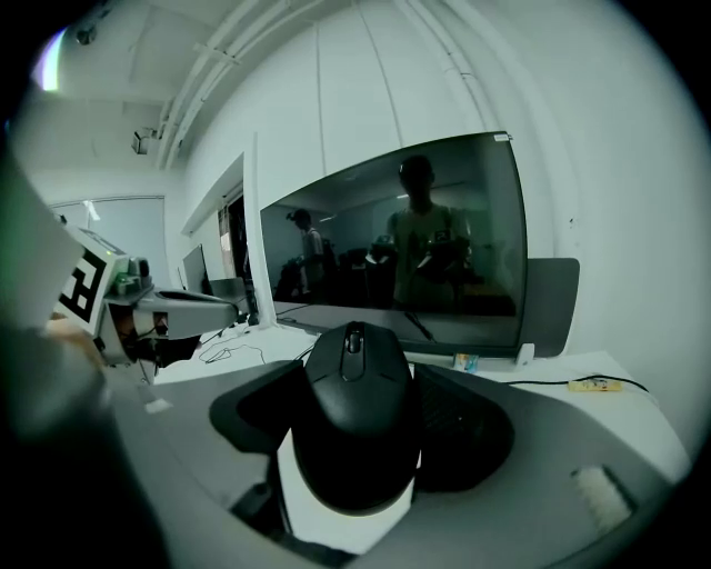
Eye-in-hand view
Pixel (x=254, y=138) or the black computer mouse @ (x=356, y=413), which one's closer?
black computer mouse @ (x=356, y=413)

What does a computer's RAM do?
RAM temporarily stores the data and programs a computer is currently using so the processor can reach them quickly.

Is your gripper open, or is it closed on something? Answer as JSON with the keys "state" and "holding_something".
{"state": "closed on an object", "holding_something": true}

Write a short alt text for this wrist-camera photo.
A fisheye view of a gripper around a black object at a white table, with a large dark screen behind it.

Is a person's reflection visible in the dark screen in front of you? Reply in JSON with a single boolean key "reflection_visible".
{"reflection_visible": true}

